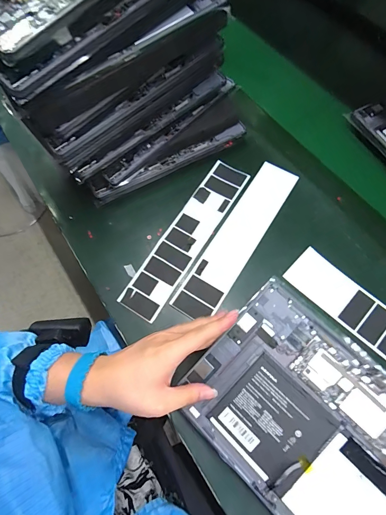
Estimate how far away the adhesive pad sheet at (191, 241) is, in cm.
44.4
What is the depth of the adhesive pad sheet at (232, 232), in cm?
43.6
